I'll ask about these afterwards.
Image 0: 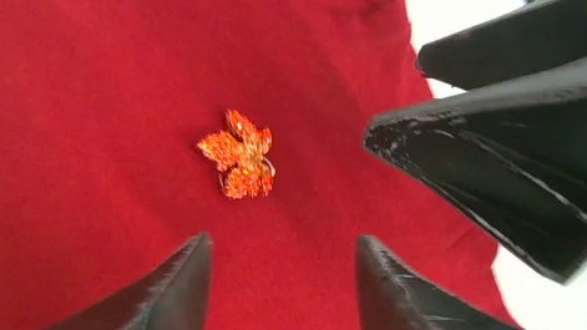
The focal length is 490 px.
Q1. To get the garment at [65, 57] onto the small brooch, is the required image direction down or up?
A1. down

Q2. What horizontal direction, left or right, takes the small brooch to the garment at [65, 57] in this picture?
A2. left

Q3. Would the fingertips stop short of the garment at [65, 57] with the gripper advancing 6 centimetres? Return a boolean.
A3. true

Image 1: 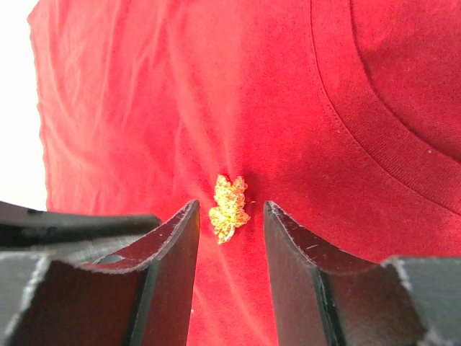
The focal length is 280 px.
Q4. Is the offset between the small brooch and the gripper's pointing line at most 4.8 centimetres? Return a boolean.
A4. true

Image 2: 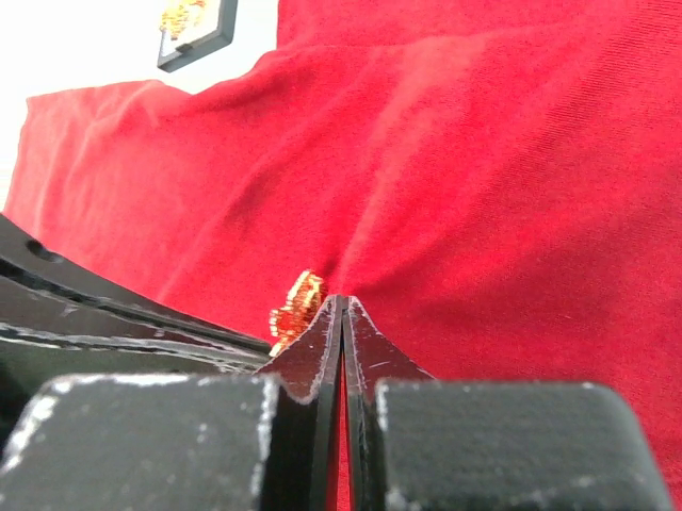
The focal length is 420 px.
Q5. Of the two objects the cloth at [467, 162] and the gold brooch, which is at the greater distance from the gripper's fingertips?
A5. the cloth

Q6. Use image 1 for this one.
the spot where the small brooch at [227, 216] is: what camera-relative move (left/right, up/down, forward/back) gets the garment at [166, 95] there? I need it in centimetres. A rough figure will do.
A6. right: 5 centimetres; down: 9 centimetres; back: 5 centimetres

